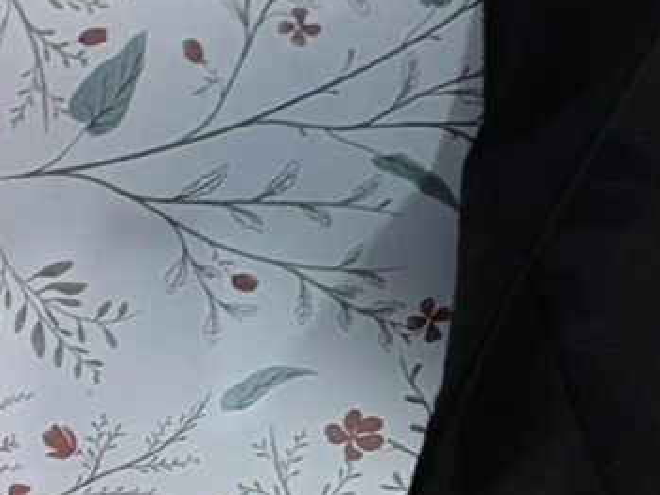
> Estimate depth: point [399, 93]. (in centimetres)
19.9 cm
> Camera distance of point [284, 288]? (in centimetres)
20.0 cm
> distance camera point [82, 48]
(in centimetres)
17.7 cm
